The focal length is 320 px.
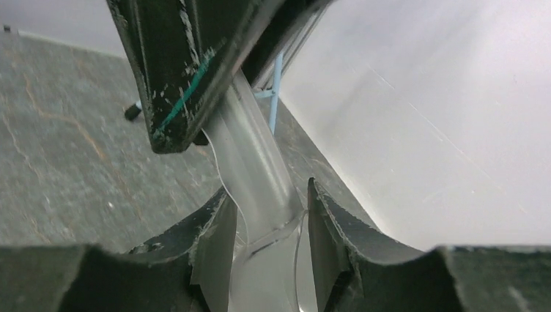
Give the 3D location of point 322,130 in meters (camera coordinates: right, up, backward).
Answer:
(0.128, 0.070, -0.874)

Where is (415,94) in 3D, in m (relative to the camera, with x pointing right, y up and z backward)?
(0.313, 0.138, -0.702)

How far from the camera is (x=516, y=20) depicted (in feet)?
1.893

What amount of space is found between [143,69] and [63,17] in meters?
0.669

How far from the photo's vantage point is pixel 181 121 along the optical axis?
0.115 meters

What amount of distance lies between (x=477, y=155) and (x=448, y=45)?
238 mm

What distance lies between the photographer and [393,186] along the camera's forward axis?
2.379ft

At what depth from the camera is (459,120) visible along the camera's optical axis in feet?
2.094

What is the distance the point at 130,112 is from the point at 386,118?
1.806 feet

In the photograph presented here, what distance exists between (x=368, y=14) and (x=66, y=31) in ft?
2.250

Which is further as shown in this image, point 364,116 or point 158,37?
point 364,116

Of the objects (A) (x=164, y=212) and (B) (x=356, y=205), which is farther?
(B) (x=356, y=205)

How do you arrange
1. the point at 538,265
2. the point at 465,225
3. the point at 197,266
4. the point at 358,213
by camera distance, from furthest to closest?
the point at 358,213 → the point at 465,225 → the point at 197,266 → the point at 538,265

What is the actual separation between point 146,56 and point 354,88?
75.5 centimetres

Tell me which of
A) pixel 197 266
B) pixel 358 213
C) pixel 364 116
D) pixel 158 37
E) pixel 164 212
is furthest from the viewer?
pixel 364 116

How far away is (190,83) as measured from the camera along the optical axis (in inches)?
4.38

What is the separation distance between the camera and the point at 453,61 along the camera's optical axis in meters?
0.650

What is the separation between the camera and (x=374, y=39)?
2.553ft

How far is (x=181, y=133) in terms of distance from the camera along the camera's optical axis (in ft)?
0.382

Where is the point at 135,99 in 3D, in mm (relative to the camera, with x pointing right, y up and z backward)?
(-254, 102, -573)

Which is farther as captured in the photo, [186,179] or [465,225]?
[465,225]

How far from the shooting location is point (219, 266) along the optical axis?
9.4 centimetres

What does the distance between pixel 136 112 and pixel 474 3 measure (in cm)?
68.1
